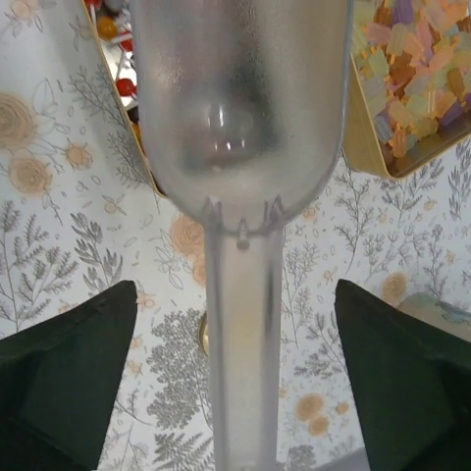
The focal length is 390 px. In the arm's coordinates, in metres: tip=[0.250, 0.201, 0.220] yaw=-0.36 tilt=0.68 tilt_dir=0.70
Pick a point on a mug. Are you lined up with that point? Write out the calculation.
Mug: at (423, 306)
Going straight down, the gripper lands at: (236, 289)
Offset right in the picture ≈ 0.310 m
Offset up in the picture ≈ -0.146 m
Picture right, in the arm's axes = (cos(yaw), sin(yaw)) = (cos(-0.36), sin(-0.36)) = (0.936, -0.352)
Picture up, in the arm's axes = (-sin(yaw), cos(yaw)) = (0.352, 0.936)
Move = offset right · picture right + offset up · picture up = 0.310 · (0.936, -0.352) + (-0.146) · (0.352, 0.936) = (0.239, -0.246) m
New position = tip + move = (0.250, 0.201) + (0.239, -0.246) = (0.489, -0.045) m
Length of the move = √(0.239² + (-0.246)²) = 0.343 m
Lined up (within 0.02 m)? 0.343 ≥ 0.02, so no
